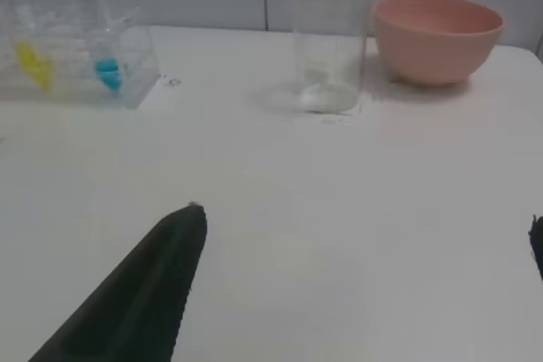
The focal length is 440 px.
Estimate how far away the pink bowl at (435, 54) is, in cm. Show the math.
Actual span ≈ 12.7 cm
Edge pixels: (377, 40), (497, 40)
Span in pixels = 497 - 377 = 120 px
Depth = focal length · actual span / span in pixels = 440 · 12.7 / 120 = 46.6 cm
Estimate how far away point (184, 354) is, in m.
0.25
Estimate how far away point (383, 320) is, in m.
0.27
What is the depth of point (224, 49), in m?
0.58
